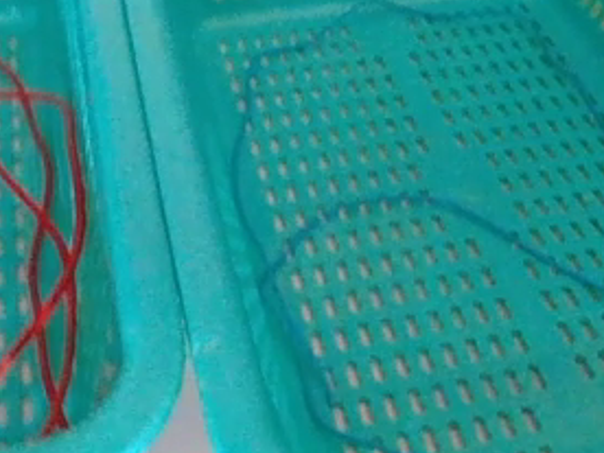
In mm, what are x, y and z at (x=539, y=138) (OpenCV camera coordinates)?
(105, -39, 390)

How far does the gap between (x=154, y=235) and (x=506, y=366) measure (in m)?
0.15

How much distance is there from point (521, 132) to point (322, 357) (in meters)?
0.15

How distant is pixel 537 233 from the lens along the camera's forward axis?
0.35 meters

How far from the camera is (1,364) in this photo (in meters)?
0.30

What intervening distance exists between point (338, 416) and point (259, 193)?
10.5 centimetres

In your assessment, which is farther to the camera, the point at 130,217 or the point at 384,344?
the point at 384,344

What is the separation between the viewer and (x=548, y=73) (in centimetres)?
42.2

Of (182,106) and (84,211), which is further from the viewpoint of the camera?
(84,211)

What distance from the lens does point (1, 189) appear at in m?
0.35

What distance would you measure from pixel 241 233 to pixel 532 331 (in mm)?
115

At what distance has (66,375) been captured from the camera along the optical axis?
294 millimetres

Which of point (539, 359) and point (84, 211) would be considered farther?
point (84, 211)

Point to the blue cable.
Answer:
[427, 202]

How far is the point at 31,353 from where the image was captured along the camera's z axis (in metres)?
0.30

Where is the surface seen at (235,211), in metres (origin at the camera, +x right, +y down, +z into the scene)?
(-0.027, -0.006, 0.345)

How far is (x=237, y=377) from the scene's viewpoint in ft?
0.60

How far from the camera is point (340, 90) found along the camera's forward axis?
0.41 meters
